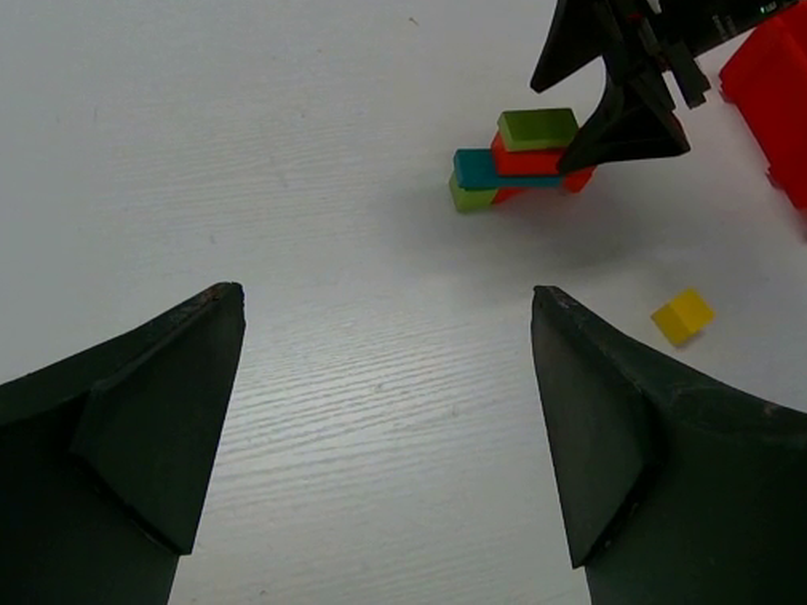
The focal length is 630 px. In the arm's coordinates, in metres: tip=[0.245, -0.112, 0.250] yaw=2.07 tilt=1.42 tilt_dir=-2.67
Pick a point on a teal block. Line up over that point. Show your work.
Teal block: pixel (473, 165)
Where the gripper would land: (317, 469)
Error right in the picture ≈ 0.088 m
Error up in the picture ≈ 0.193 m
Picture right, in the arm's axes = (cos(yaw), sin(yaw)) = (cos(2.07), sin(2.07)) = (-0.479, 0.878)
Picture up, in the arm's axes = (-sin(yaw), cos(yaw)) = (-0.878, -0.479)
Move = error right × picture right + error up × picture up = 0.088 × (-0.479, 0.878) + 0.193 × (-0.878, -0.479) = (-0.212, -0.015) m
New position = tip + move = (0.245, -0.112) + (-0.212, -0.015) = (0.033, -0.127) m
Length of the move = √((-0.212)² + (-0.015)²) = 0.213 m
Lined up to begin with (within 0.02 m)? 0.213 ≥ 0.02, so no
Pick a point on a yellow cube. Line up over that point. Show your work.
Yellow cube: pixel (686, 313)
Where the gripper would land: (317, 469)
Error right in the picture ≈ 0.233 m
Error up in the picture ≈ 0.101 m
Picture right, in the arm's axes = (cos(yaw), sin(yaw)) = (cos(2.07), sin(2.07)) = (-0.479, 0.878)
Picture up, in the arm's axes = (-sin(yaw), cos(yaw)) = (-0.878, -0.479)
Move = error right × picture right + error up × picture up = 0.233 × (-0.479, 0.878) + 0.101 × (-0.878, -0.479) = (-0.200, 0.156) m
New position = tip + move = (0.245, -0.112) + (-0.200, 0.156) = (0.045, 0.044) m
Length of the move = √((-0.200)² + 0.156²) = 0.254 m
Lined up to begin with (within 0.02 m)? 0.254 ≥ 0.02, so no
